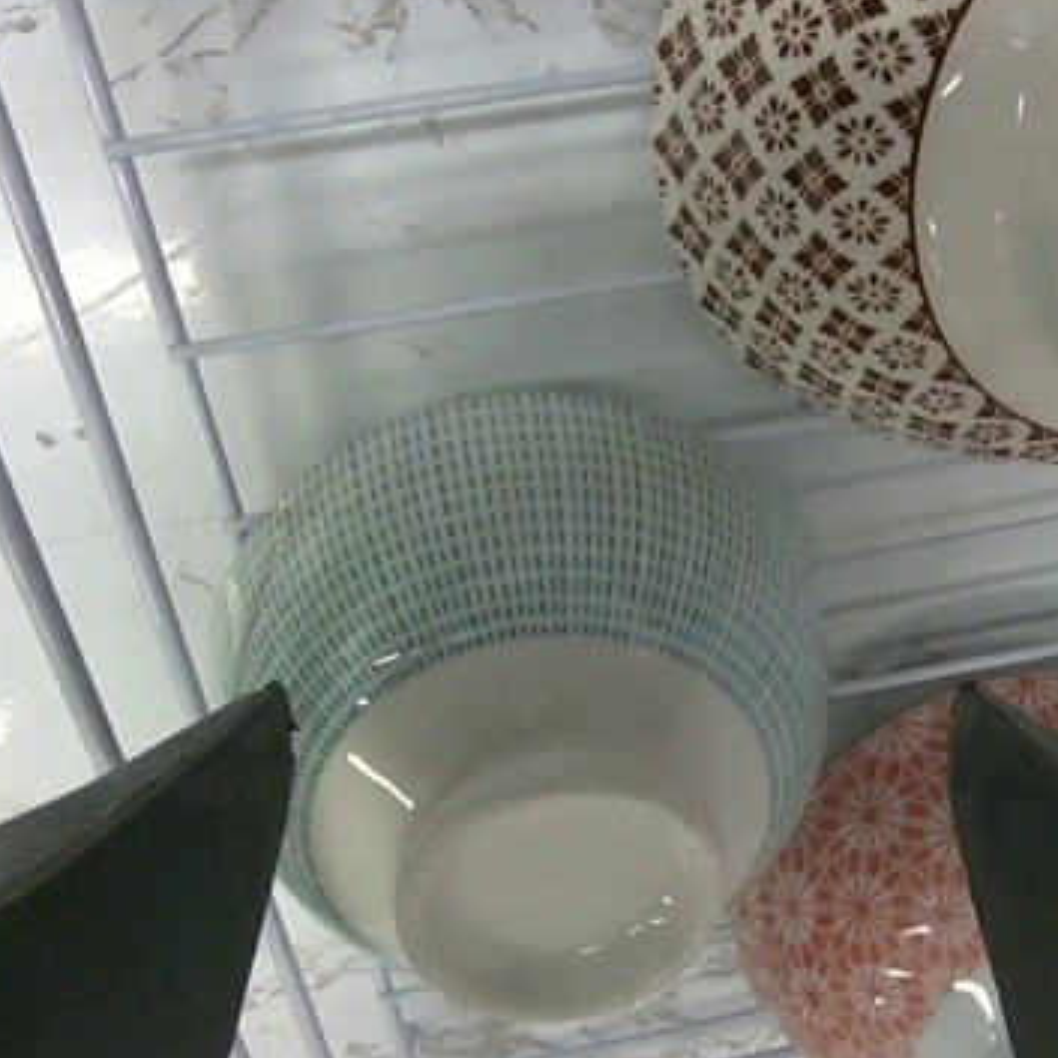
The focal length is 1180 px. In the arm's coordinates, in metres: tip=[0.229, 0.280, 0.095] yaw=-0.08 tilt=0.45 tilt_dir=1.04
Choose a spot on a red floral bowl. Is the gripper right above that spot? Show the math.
Red floral bowl: at (936, 891)
Going straight down, the gripper lands at: (591, 661)
Offset right in the image ≈ 0.066 m
Offset up in the image ≈ -0.065 m
Image right, in the arm's axes = (cos(yaw), sin(yaw)) = (cos(-0.08), sin(-0.08)) = (0.997, -0.080)
Image up, in the arm's axes = (-sin(yaw), cos(yaw)) = (0.080, 0.997)
Move = offset right × image right + offset up × image up = 0.066 × (0.997, -0.080) + (-0.065) × (0.080, 0.997) = (0.061, -0.070) m
Goal = tip + move = (0.229, 0.280) + (0.061, -0.070) = (0.290, 0.210) m
Length of the move = √(0.061² + (-0.070)²) = 0.093 m
Lined up (within 0.02 m)? 0.093 ≥ 0.02, so no
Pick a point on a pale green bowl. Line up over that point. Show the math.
Pale green bowl: at (531, 681)
Going straight down, the gripper lands at: (591, 661)
Offset right in the image ≈ -0.009 m
Offset up in the image ≈ -0.002 m
Image right, in the arm's axes = (cos(yaw), sin(yaw)) = (cos(-0.08), sin(-0.08)) = (0.997, -0.080)
Image up, in the arm's axes = (-sin(yaw), cos(yaw)) = (0.080, 0.997)
Move = offset right × image right + offset up × image up = -0.009 × (0.997, -0.080) + (-0.002) × (0.080, 0.997) = (-0.009, -0.001) m
Goal = tip + move = (0.229, 0.280) + (-0.009, -0.001) = (0.220, 0.279) m
Length of the move = √((-0.009)² + (-0.001)²) = 0.009 m
Lined up to begin with (within 0.02 m)? 0.009 < 0.02, so yes
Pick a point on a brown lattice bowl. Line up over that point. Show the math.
Brown lattice bowl: at (1026, 142)
Going straight down, the gripper lands at: (591, 661)
Offset right in the image ≈ 0.047 m
Offset up in the image ≈ 0.070 m
Image right, in the arm's axes = (cos(yaw), sin(yaw)) = (cos(-0.08), sin(-0.08)) = (0.997, -0.080)
Image up, in the arm's axes = (-sin(yaw), cos(yaw)) = (0.080, 0.997)
Move = offset right × image right + offset up × image up = 0.047 × (0.997, -0.080) + 0.070 × (0.080, 0.997) = (0.052, 0.066) m
Goal = tip + move = (0.229, 0.280) + (0.052, 0.066) = (0.281, 0.346) m
Length of the move = √(0.052² + 0.066²) = 0.084 m
Lined up to begin with (within 0.02 m)? 0.084 ≥ 0.02, so no
